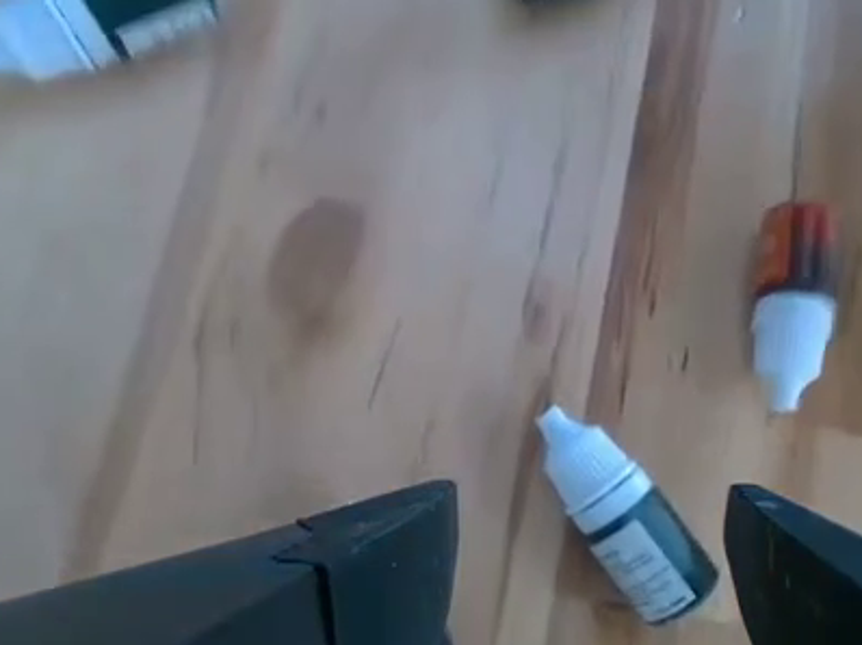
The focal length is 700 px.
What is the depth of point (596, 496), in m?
0.139
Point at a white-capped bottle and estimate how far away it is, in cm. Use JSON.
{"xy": [648, 553], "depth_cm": 13.7}
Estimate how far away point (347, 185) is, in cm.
15.7
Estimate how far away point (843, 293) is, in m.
0.179
